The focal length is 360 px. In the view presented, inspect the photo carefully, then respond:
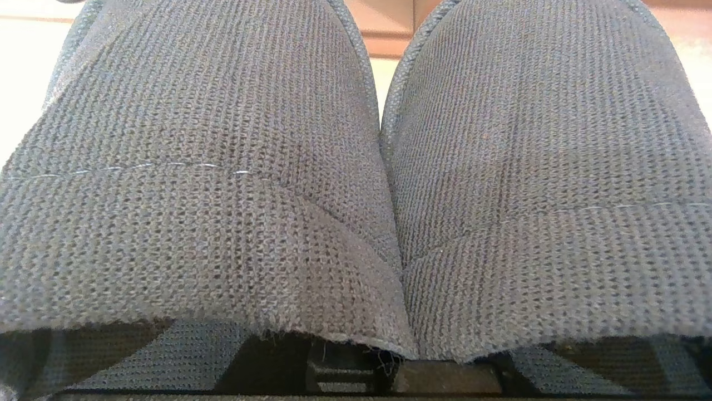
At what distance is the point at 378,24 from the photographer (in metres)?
0.584

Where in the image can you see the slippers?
[356,184]

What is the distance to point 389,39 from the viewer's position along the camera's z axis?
60.0 cm

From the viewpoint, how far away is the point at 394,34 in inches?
23.46

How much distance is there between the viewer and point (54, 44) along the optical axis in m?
0.626
